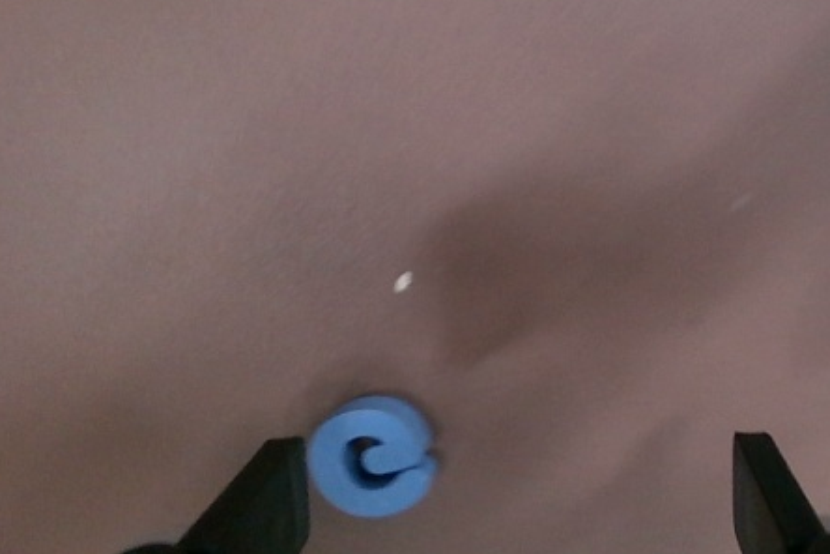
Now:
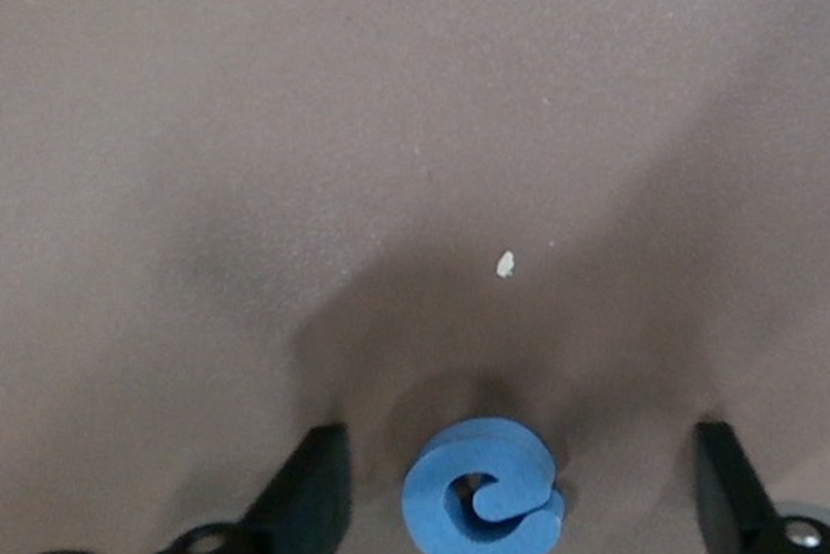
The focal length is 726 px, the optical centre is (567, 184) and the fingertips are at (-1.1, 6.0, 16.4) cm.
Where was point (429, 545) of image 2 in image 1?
[326, 488]
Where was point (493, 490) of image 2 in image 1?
[379, 451]
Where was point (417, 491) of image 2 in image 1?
[322, 446]
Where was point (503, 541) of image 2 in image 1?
[384, 490]
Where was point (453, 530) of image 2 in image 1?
[346, 479]
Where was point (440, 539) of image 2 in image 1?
[335, 485]
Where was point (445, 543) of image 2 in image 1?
[339, 488]
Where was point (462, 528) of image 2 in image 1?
[353, 478]
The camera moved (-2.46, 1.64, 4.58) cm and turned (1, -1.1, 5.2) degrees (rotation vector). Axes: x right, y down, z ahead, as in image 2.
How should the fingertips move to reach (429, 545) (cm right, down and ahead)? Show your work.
Match in image 1: (326, 488)
Lens distortion: small
Corrected for the turn = (326, 488) rotated by (-1, 1.1, -5.2) degrees = (369, 521)
Shift in x = 369 − 429 = -60 px
Pixels from centre = 369 − 567 = -198 px
Depth = (focal length × move right − pixels from centre × move ahead) / shift = (726 × (-2.46) − (-198) × 4.58) / (-60) = (-1785.96 − (-906.84)) / (-60) = -879.12 / (-60) = 14.7 cm
Right of the camera = (x − centre x) × depth / focal length = (429 − 567) × 14.7 / 726 = -2.8 cm
Down from the camera = (y − centre y) × depth / focal length = (545 − 184) × 14.7 / 726 = 7.3 cm
Offset = (right, down, depth) − fingertips = (-2.8, 7.3, 14.7) − (-1.1, 6.0, 16.4) = (-1.7, 1.3, -1.7) cm
Would the fingertips close on that exact spot? maybe
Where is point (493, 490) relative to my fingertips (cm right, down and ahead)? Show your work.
Match in image 1: (379, 451)
Lens distortion: small
Corrected for the turn = (379, 451) rotated by (-1, 1.1, -5.2) degrees = (418, 480)
Shift in x = 418 − 493 = -75 px
Pixels from centre = 418 − 567 = -149 px
Depth = (focal length × move right − pixels from centre × move ahead) / shift = (726 × (-2.46) − (-149) × 4.58) / (-75) = (-1785.96 − (-682.42)) / (-75) = -1103.54 / (-75) = 14.7 cm
Right of the camera = (x − centre x) × depth / focal length = (493 − 567) × 14.7 / 726 = -1.5 cm
Down from the camera = (y − centre y) × depth / focal length = (490 − 184) × 14.7 / 726 = 6.2 cm
Offset = (right, down, depth) − fingertips = (-1.5, 6.2, 14.7) − (-1.1, 6.0, 16.4) = (-0.4, 0.2, -1.7) cm
Would the fingertips close on that exact spot? yes
